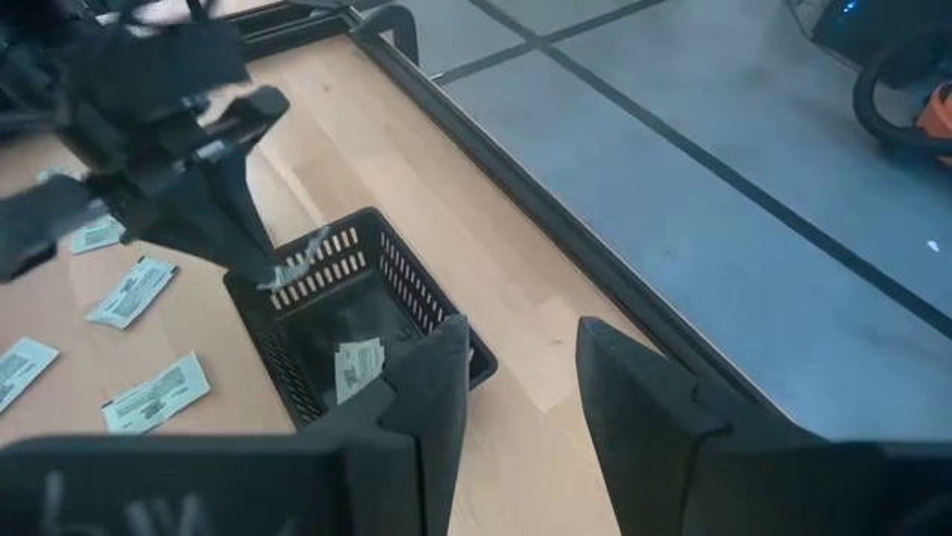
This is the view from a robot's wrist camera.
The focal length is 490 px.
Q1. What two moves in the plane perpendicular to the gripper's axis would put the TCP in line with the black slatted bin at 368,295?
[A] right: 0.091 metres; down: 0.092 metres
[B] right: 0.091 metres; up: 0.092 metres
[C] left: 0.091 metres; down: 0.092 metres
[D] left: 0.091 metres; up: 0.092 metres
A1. C

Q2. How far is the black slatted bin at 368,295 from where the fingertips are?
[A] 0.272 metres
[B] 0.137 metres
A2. A

